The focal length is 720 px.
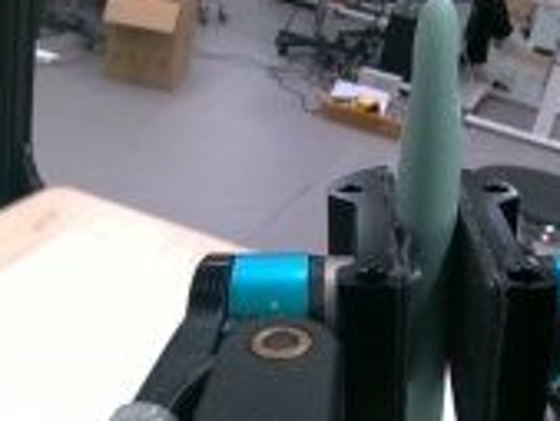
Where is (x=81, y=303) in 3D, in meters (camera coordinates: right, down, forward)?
(-0.153, 0.072, 0.577)

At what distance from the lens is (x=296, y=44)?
3.746 m

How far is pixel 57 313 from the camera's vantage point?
1.839 feet

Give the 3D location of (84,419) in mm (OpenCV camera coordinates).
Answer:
(-122, 132, 470)

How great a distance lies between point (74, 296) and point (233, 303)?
52.3 centimetres

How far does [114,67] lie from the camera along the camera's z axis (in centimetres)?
293.8

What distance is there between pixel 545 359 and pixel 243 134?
2600mm

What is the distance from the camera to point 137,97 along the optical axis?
281.6 centimetres

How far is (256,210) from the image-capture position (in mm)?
2140

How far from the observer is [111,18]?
2.826 meters

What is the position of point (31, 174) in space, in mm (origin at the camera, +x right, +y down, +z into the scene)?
(-483, -72, 1457)

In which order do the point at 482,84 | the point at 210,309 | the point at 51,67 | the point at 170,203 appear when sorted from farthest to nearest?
1. the point at 482,84
2. the point at 51,67
3. the point at 170,203
4. the point at 210,309

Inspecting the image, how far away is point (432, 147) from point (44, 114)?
2.562 m

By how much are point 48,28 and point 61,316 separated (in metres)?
3.157

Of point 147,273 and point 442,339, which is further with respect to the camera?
point 147,273

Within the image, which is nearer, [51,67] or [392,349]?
[392,349]

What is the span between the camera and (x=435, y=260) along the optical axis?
0.094m

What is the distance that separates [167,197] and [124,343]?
5.226ft

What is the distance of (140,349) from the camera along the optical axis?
1.769 ft

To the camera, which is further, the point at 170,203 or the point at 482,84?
the point at 482,84

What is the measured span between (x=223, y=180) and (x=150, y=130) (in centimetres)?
42.1

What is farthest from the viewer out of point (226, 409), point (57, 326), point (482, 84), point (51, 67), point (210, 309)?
point (482, 84)

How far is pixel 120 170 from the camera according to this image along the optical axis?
2227 millimetres
